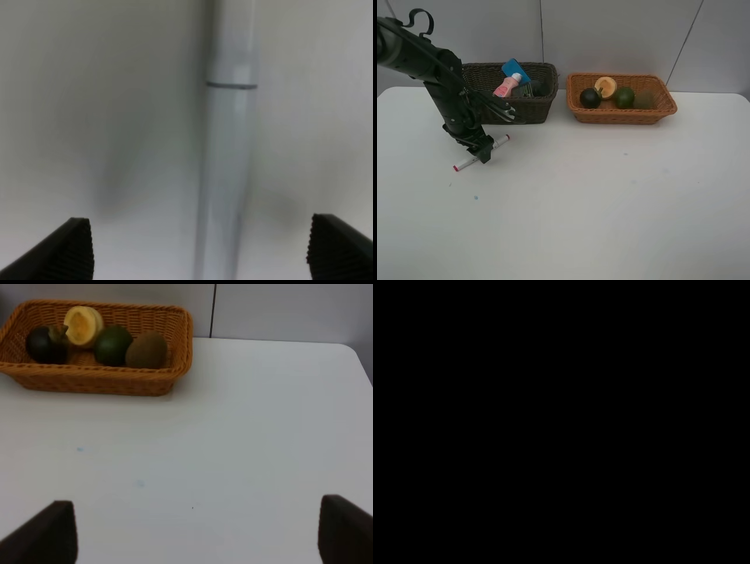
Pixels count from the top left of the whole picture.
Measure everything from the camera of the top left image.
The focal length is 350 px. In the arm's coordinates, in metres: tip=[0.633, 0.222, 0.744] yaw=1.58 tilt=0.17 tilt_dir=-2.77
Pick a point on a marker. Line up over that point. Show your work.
Marker: at (227, 175)
Spot straight below the gripper: (199, 223)
Offset right in the picture ~ 0.010 m
Offset up in the picture ~ 0.019 m
Picture right, in the arm's axes = (cos(yaw), sin(yaw)) = (cos(1.58), sin(1.58)) = (-0.009, 1.000)
Picture up, in the arm's axes = (-sin(yaw), cos(yaw)) = (-1.000, -0.009)
Move = offset right * picture right + offset up * picture up = 0.010 * (-0.009, 1.000) + 0.019 * (-1.000, -0.009) = (-0.019, 0.010) m
Goal = tip + move = (0.633, 0.222) + (-0.019, 0.010) = (0.614, 0.232) m
Length of the move = sqrt((-0.019)**2 + 0.010**2) = 0.021 m
Lined up before the move (within 0.02 m)? 0.021 >= 0.02, so no
